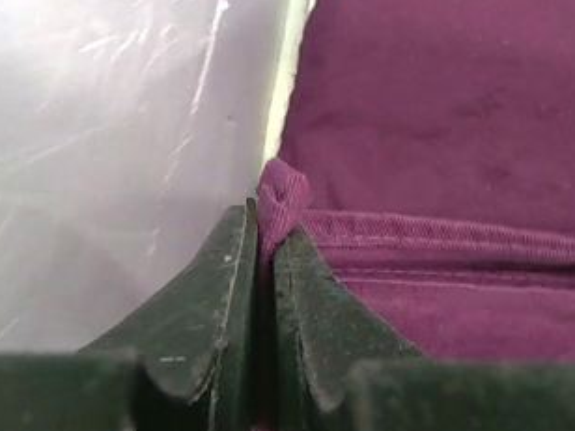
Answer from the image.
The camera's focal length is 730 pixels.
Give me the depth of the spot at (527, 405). That's 1.3in.
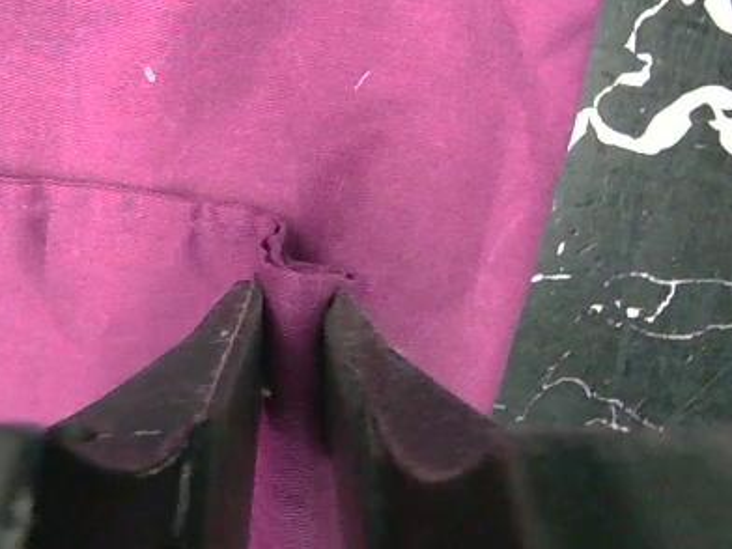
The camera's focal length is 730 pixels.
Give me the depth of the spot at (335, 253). That's 6.5in.
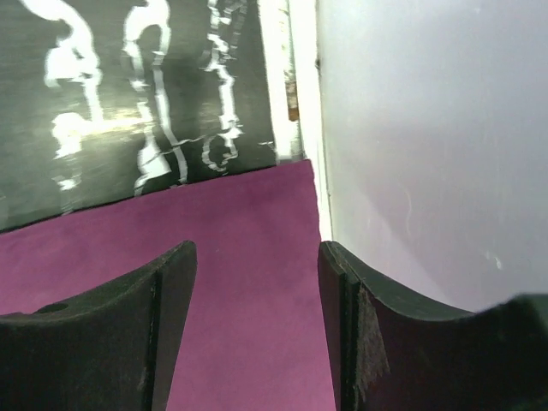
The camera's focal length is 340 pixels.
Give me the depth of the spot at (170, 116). That's 7.2in.
